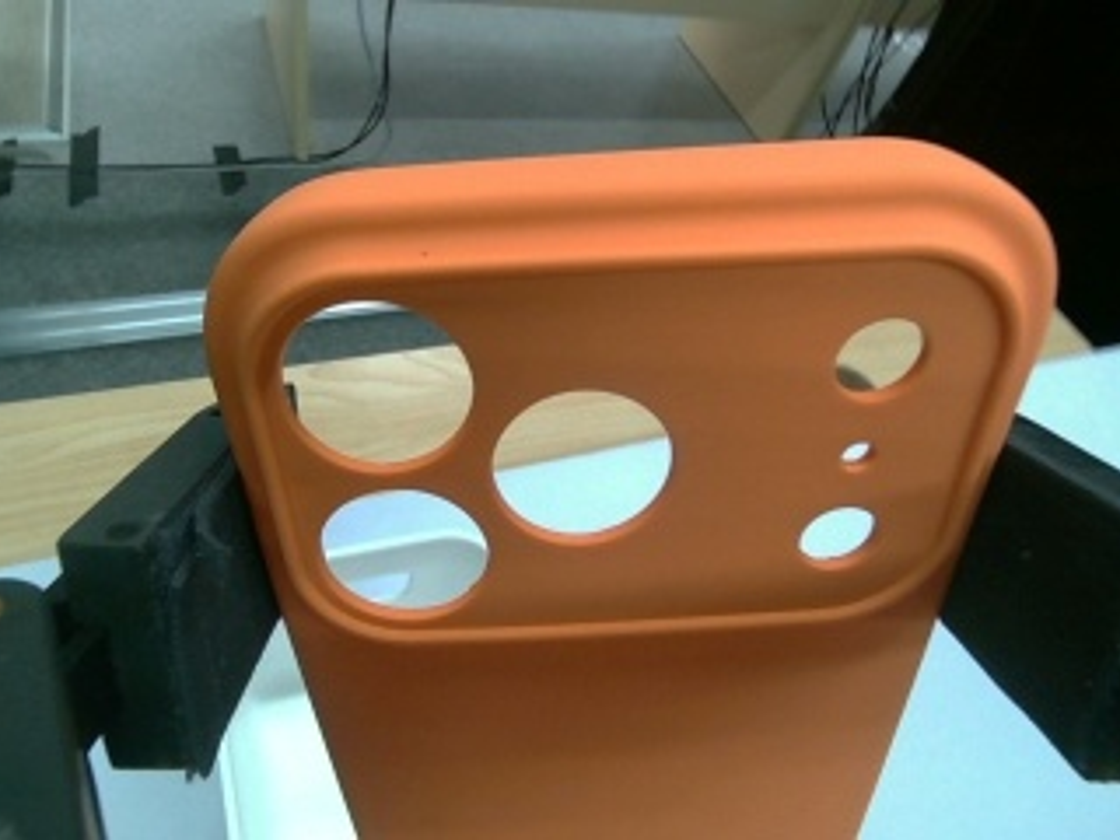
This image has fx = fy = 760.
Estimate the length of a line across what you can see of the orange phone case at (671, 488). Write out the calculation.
Real size: about 7.6 cm
Edge pixels: (251, 493), (983, 486)
Size in the image = sqrt((983 - 251)^2 + (493 - 486)^2) = 732 px
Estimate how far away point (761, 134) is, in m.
1.911
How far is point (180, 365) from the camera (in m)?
1.259
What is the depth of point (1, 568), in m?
0.323
